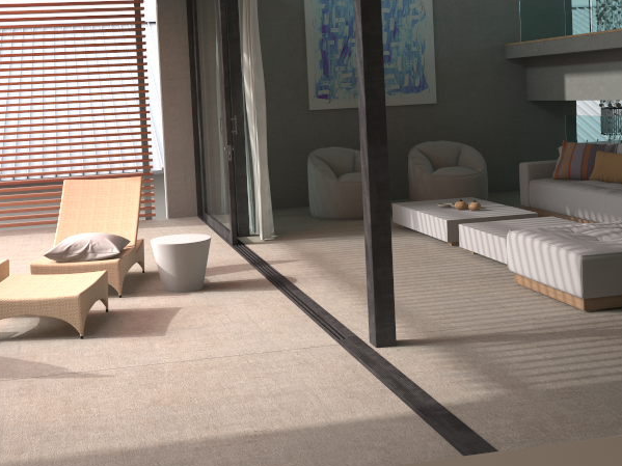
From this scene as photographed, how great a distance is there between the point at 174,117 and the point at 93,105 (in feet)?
16.9

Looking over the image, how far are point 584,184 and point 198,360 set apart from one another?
5.52m

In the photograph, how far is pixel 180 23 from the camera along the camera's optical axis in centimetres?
1107

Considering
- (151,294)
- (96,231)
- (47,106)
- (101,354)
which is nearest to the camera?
(101,354)

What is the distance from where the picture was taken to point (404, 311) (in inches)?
243

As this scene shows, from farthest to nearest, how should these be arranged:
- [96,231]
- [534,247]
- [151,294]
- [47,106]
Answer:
[47,106] > [96,231] > [151,294] > [534,247]

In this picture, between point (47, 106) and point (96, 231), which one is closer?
point (96, 231)

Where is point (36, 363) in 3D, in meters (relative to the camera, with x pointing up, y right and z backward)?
(-0.76, -1.59, -5.36)

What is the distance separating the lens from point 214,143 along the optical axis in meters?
9.84

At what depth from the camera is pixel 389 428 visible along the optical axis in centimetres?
419

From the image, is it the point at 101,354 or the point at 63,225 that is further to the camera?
the point at 63,225

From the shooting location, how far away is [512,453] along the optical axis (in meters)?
1.51

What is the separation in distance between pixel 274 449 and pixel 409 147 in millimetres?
8438

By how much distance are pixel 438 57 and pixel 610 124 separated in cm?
227

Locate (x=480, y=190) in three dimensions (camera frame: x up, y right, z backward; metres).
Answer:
(0.50, 1.94, -10.71)

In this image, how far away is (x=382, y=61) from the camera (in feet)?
16.9

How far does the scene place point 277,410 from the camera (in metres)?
4.46

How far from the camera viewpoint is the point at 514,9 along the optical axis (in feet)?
39.9

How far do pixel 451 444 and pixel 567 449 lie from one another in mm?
2535

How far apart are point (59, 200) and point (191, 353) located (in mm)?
6170

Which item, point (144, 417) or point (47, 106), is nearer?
point (144, 417)

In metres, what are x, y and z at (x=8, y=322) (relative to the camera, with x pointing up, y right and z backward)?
(-0.62, -2.10, -6.37)

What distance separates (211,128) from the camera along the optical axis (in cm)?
997
